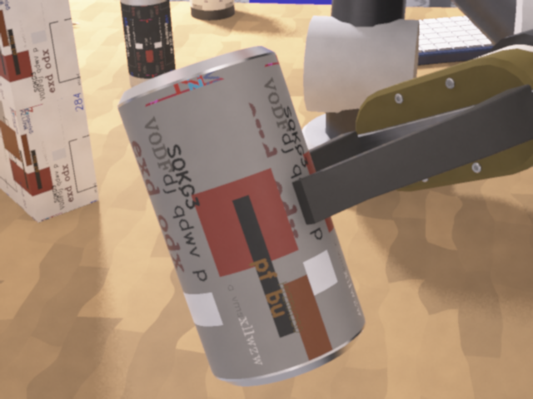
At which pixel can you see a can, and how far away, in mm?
[241, 217], 298 mm

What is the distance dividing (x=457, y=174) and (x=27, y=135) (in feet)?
1.279

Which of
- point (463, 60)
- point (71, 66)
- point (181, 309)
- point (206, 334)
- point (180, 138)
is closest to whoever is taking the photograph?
point (180, 138)

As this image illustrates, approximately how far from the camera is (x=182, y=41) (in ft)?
3.608

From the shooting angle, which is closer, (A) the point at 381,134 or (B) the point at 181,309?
(A) the point at 381,134

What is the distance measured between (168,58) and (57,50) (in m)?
0.302

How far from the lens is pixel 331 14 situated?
726mm

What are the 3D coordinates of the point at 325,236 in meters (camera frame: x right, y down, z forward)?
(0.022, 0.014, 0.314)

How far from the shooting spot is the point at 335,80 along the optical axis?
0.695 metres

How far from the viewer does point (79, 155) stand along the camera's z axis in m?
0.701

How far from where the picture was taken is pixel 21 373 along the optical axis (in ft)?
1.758

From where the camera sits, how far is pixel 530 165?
0.371 m

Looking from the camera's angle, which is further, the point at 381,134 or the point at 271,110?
the point at 381,134

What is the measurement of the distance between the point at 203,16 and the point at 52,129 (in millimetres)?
548

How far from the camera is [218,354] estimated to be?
1.034ft

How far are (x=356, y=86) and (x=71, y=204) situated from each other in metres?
0.266

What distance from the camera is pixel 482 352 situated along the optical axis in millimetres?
540

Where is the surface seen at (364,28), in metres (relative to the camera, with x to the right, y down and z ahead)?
(0.083, -0.145, 0.696)
